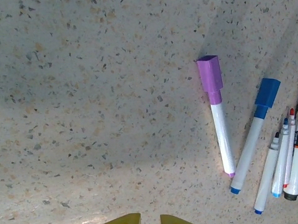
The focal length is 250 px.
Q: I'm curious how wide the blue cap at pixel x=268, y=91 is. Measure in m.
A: 0.014 m
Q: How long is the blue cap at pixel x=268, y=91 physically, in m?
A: 0.035 m
